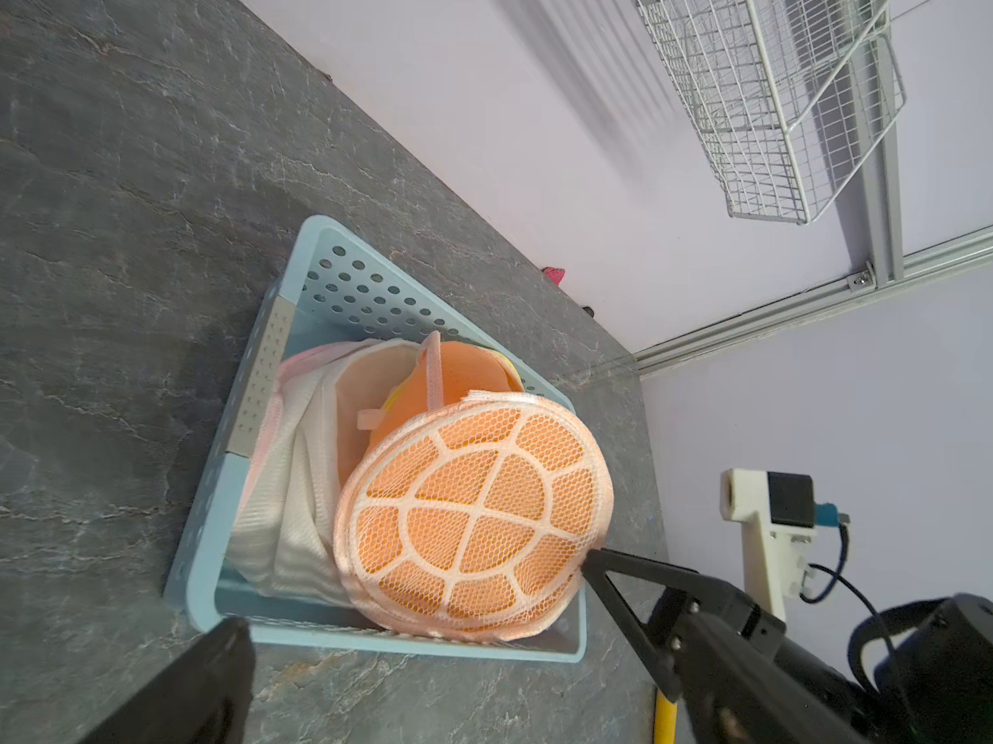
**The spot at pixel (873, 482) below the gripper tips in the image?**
No.

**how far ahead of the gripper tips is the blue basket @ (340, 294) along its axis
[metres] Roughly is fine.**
About 0.24 m.

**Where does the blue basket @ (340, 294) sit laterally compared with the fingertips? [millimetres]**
85 mm to the left.

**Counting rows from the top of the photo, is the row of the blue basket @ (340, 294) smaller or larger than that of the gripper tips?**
Smaller.

